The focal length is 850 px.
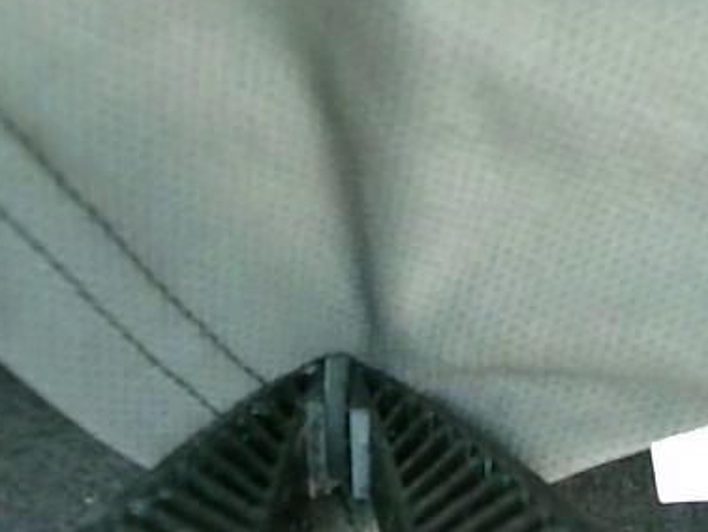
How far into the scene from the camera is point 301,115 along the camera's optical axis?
0.378 feet

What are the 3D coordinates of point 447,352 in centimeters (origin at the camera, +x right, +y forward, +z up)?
(1.5, 13.1, -1.3)

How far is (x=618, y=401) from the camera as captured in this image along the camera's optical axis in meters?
0.130

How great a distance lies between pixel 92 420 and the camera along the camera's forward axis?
5.54 inches

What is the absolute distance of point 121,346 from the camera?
0.138 m

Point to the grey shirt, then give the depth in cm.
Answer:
(590, 164), 12.3 cm

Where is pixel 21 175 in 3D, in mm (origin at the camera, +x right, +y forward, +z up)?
(-50, 136, 14)

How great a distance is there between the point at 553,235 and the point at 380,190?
3.0 centimetres

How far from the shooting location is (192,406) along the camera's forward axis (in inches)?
5.43

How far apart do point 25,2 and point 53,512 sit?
3.02 inches

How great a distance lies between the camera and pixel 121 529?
10.1 cm

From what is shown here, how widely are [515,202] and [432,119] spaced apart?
2.5cm

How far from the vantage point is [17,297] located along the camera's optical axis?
13.7 centimetres

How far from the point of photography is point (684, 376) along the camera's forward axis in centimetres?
12.7

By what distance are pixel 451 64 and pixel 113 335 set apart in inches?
2.74
